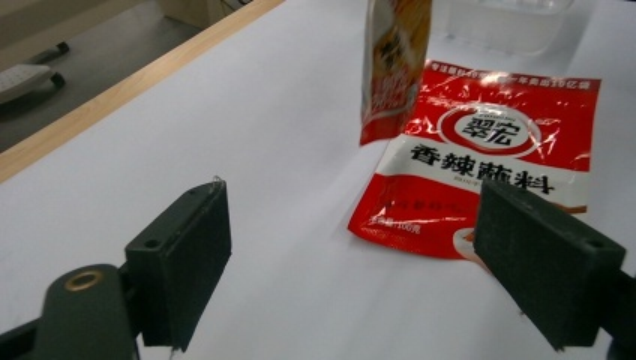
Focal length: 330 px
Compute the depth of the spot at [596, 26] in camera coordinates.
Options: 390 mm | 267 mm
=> 390 mm
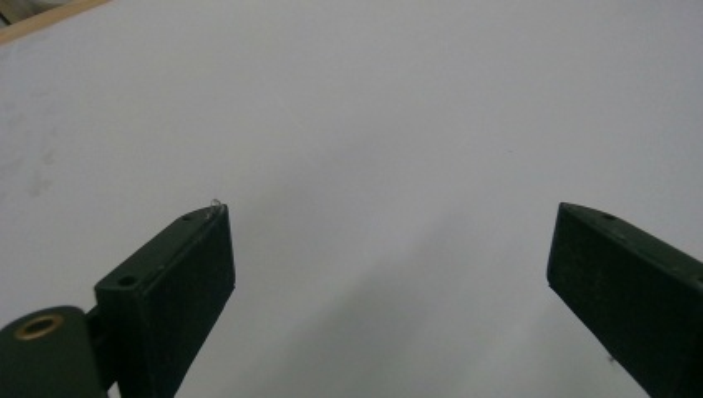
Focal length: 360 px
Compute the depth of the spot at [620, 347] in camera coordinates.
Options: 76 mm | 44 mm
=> 76 mm
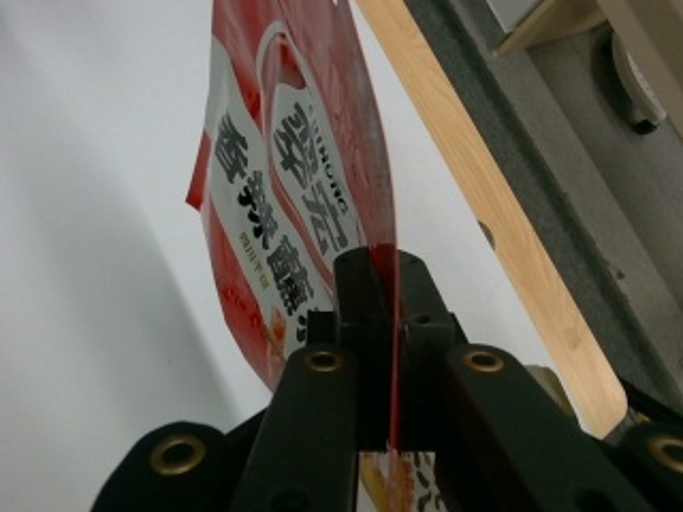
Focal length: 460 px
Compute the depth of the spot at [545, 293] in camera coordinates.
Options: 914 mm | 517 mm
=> 517 mm
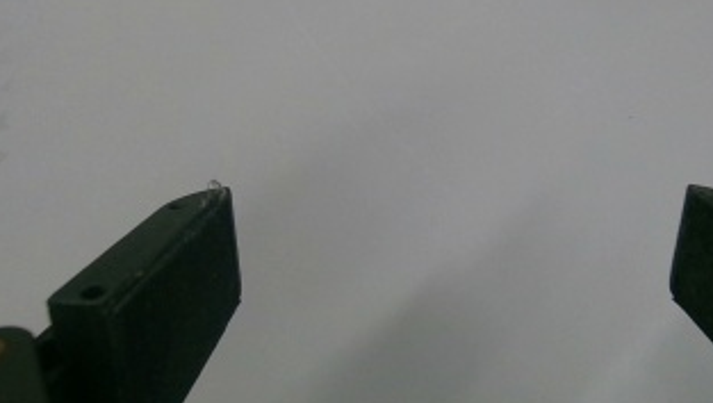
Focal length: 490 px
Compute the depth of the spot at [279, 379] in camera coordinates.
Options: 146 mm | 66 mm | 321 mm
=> 146 mm
